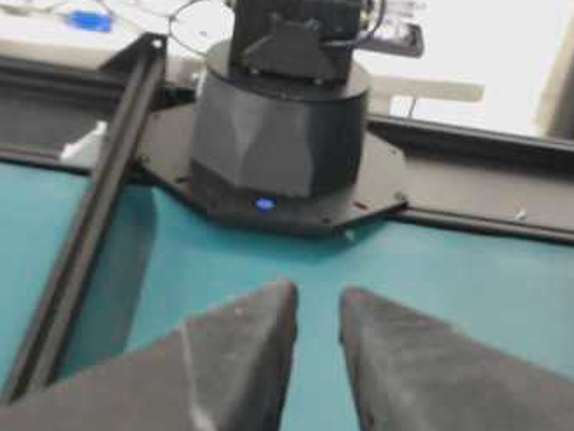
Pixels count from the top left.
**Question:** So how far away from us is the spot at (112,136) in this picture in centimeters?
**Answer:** Approximately 80.7 centimetres

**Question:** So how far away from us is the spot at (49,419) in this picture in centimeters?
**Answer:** Approximately 10.1 centimetres

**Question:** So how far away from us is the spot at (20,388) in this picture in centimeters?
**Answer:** Approximately 54.7 centimetres

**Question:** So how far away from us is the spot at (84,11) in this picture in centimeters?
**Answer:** Approximately 152.6 centimetres

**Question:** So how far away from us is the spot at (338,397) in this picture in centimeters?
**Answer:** Approximately 64.2 centimetres

